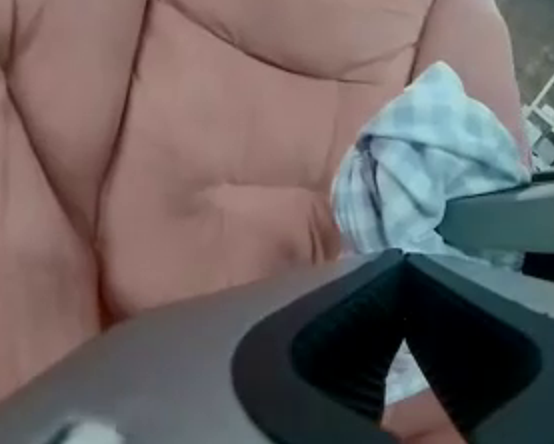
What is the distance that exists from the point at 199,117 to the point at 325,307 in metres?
0.267

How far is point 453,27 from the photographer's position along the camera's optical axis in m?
0.329

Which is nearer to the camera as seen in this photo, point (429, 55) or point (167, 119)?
point (167, 119)

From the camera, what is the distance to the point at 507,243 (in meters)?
0.124

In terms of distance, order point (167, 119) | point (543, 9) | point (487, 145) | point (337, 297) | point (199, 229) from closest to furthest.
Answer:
point (337, 297)
point (487, 145)
point (167, 119)
point (199, 229)
point (543, 9)

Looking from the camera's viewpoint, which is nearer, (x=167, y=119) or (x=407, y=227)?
(x=407, y=227)

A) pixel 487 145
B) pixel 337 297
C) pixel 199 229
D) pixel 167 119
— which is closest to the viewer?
pixel 337 297

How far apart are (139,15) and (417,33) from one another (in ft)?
1.173

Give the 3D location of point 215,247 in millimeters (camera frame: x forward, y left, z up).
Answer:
(342, 63, -26)

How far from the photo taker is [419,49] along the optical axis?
36.0 cm

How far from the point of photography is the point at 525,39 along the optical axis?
8.286 ft

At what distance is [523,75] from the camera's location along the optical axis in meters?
2.633

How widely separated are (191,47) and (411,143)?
9.85 inches

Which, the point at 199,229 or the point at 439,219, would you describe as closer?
the point at 439,219

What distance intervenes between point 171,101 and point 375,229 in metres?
0.232

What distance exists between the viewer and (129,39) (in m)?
0.235

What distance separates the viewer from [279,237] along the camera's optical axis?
1.234 feet

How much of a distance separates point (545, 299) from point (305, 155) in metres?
0.327

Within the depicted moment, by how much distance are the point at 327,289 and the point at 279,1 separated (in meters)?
0.306

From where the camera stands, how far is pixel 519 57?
2649 mm

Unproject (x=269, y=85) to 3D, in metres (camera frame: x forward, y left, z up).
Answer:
(0.331, 0.016, 0.151)

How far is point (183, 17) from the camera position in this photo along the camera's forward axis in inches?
10.41

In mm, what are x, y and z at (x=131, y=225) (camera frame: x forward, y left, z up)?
(300, 134, -8)
